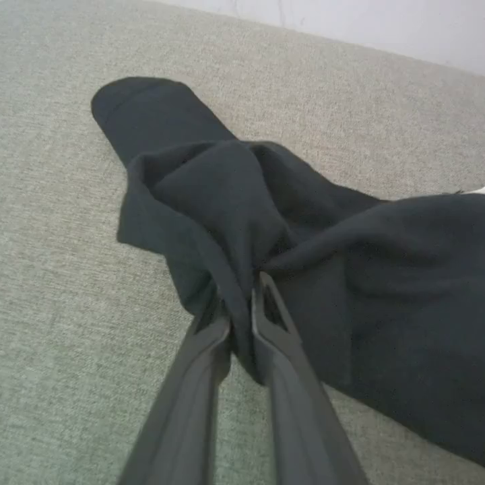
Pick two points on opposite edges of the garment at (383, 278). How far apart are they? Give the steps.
Physical size ≈ 8.8 cm
Endpoints: (338, 389), (417, 197)
Size in the image = √((417 − 338)² + (389 − 197)²) = 208 px
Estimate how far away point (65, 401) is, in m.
0.124
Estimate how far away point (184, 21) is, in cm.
29.9
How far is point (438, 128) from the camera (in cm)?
23.6
